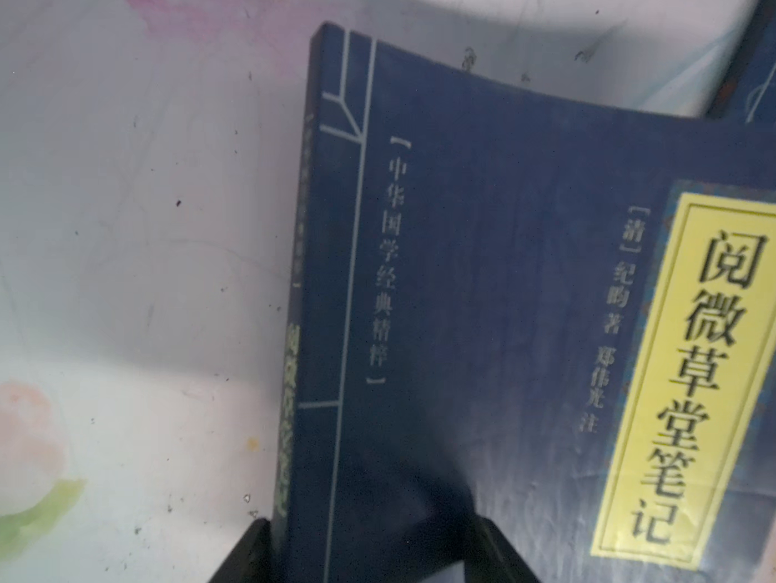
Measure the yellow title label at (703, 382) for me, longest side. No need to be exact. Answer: End to end, the yellow title label at (703, 382) spans about 4 inches.
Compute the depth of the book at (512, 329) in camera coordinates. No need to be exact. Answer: The z-distance from the camera to the book at (512, 329) is 4 inches.
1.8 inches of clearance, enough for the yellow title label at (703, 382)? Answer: yep
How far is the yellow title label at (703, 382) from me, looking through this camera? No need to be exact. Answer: From where the picture was taken, the yellow title label at (703, 382) is about 4 inches away.
